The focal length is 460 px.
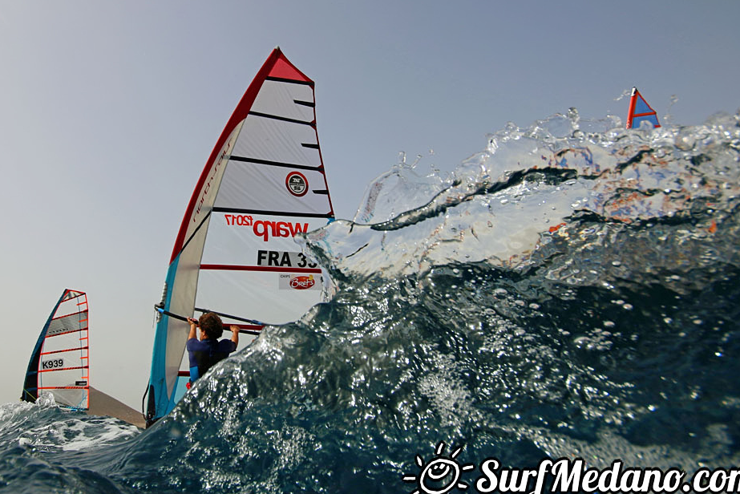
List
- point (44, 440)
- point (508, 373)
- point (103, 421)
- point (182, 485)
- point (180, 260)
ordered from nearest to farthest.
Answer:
point (182, 485) < point (508, 373) < point (44, 440) < point (103, 421) < point (180, 260)

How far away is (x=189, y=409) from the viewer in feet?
5.07

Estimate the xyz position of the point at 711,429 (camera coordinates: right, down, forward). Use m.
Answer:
(0.83, 0.44, 1.12)

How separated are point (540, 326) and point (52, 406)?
103 inches

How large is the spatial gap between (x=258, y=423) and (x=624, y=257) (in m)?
1.28

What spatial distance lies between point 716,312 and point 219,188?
4.76 meters

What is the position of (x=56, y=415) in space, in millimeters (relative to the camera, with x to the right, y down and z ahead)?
(-1598, 860, 2335)

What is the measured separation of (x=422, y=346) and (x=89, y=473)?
3.26 feet

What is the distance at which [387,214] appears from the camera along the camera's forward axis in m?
1.93

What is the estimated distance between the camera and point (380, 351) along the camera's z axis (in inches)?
60.2

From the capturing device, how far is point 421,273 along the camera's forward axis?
1.71 metres

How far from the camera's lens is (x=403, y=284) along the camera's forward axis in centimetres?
171

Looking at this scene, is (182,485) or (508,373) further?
(508,373)

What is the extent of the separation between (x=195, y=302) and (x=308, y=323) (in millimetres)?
3789

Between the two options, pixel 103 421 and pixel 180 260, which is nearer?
pixel 103 421

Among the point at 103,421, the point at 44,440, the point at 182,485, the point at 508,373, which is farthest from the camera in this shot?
the point at 103,421

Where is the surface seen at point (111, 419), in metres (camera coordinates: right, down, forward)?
(-1.38, 0.92, 2.44)

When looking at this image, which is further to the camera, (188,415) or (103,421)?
(103,421)

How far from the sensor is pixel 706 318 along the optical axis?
52.4 inches

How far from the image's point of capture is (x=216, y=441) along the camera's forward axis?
1368mm

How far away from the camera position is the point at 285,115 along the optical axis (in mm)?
5557

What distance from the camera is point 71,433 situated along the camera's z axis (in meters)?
1.97

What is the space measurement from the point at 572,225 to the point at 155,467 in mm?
1503
